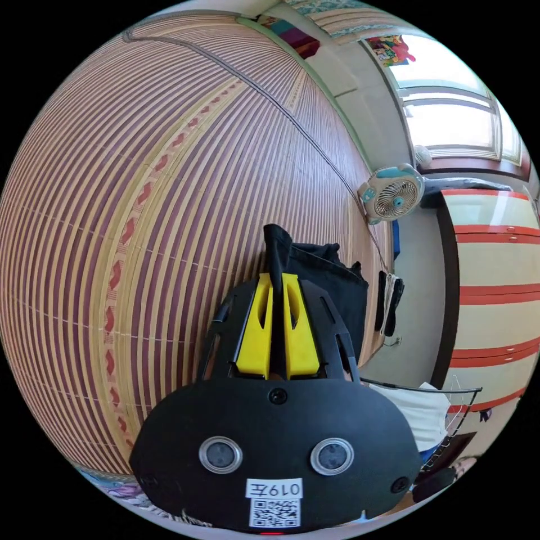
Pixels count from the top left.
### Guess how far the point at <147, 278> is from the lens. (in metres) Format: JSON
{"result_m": 0.139}

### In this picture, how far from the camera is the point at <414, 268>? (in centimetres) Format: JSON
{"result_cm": 165.6}

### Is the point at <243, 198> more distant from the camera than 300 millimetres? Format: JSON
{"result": false}

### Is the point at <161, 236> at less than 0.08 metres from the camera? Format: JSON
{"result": false}

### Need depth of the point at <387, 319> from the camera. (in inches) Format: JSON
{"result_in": 37.9}

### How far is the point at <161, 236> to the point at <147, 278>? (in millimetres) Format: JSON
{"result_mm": 49}

